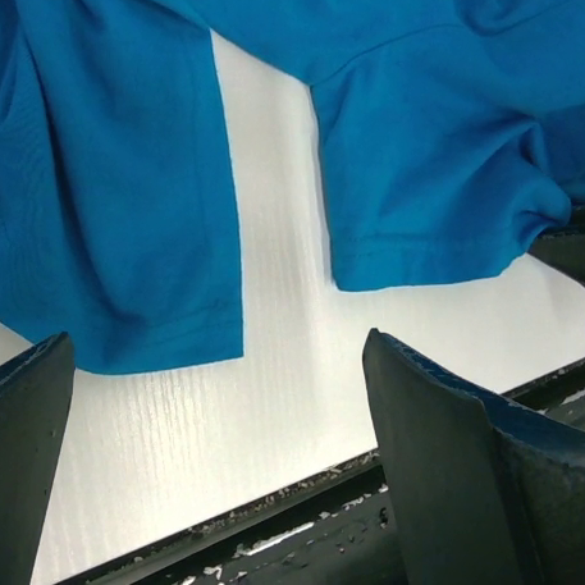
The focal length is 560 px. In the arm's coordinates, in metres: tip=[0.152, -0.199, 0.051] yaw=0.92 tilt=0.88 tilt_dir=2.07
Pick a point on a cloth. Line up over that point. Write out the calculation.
Cloth: pixel (16, 85)
Going straight down, the gripper lands at: (164, 323)
Gap right in the picture ≈ -0.045 m
Gap up in the picture ≈ 0.072 m
Picture right, in the arm's axes = (cos(yaw), sin(yaw)) = (cos(0.92), sin(0.92)) = (0.606, 0.796)
Picture up, in the arm's axes = (-sin(yaw), cos(yaw)) = (-0.796, 0.606)
Move = gap right × picture right + gap up × picture up = -0.045 × (0.606, 0.796) + 0.072 × (-0.796, 0.606) = (-0.085, 0.008) m
Target = tip + move = (0.152, -0.199) + (-0.085, 0.008) = (0.067, -0.191) m
Length of the move = √((-0.085)² + 0.008²) = 0.085 m
Lined up before the move (within 0.02 m)? 0.085 ≥ 0.02, so no
